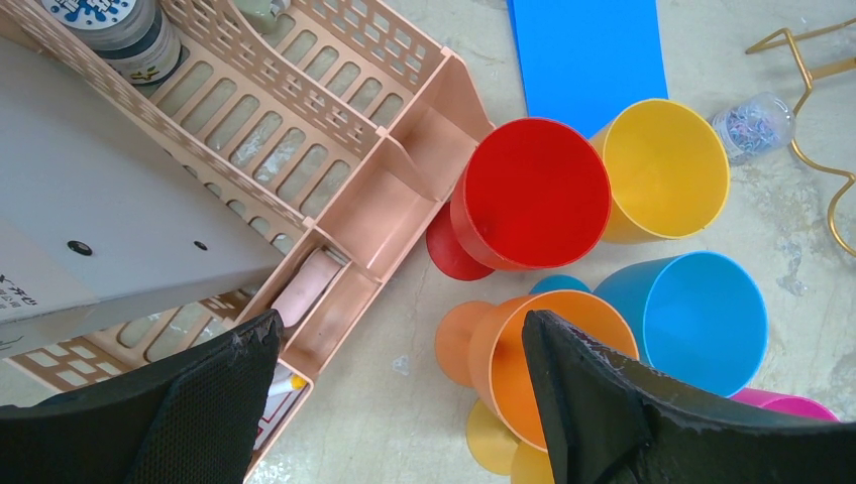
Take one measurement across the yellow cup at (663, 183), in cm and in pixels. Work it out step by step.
Actual span ~ 8.6 cm
Opposite edges: (653, 99), (670, 238)
Span in the image = sqrt((670 - 653)**2 + (238 - 99)**2) = 140 px
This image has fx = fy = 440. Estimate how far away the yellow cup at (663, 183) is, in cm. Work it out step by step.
Depth = focal length * actual span / span in the image = 440 * 8.6 / 140 = 27.0 cm
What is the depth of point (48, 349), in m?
0.277
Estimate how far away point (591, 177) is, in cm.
24.6
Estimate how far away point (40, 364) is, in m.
0.256
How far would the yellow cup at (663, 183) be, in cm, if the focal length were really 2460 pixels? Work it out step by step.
Depth = focal length * actual span / span in the image = 2460 * 8.6 / 140 = 151.1 cm
